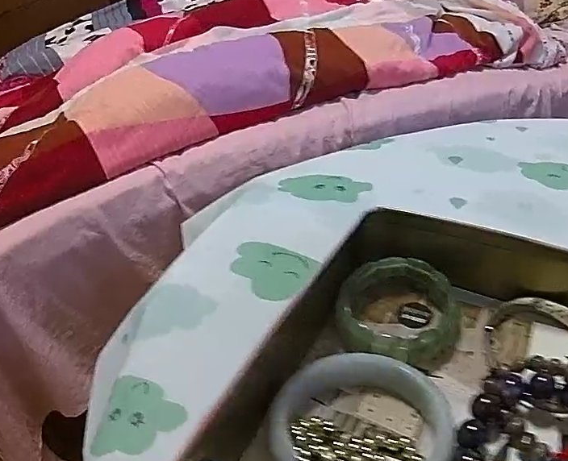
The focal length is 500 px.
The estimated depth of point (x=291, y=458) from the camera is 6.3 in.
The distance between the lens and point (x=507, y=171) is 14.3 in.
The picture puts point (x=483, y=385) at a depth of 7.6 in.
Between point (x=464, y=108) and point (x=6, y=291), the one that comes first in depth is point (x=6, y=291).
